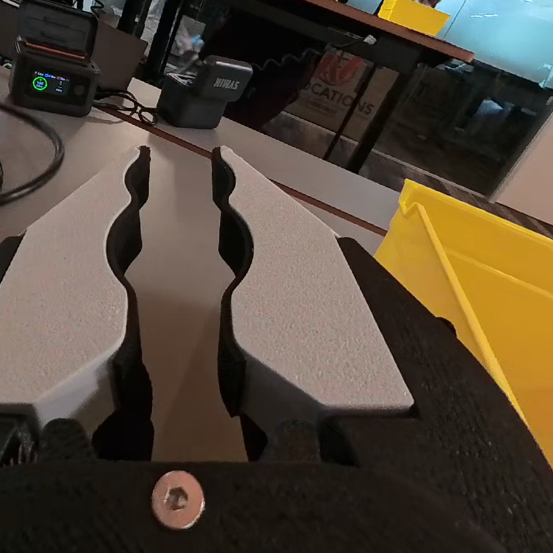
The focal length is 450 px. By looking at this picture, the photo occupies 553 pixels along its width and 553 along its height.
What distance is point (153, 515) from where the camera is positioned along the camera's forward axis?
5.3 centimetres

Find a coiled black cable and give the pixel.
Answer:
(24, 176)

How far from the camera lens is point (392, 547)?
5.6 cm

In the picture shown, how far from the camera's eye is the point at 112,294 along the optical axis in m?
0.079

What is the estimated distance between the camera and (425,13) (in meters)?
1.674

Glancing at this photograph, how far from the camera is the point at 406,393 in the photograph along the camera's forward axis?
0.246 feet

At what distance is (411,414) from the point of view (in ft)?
0.239

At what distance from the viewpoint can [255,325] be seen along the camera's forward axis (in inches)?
3.12

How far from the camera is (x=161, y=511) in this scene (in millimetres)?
55
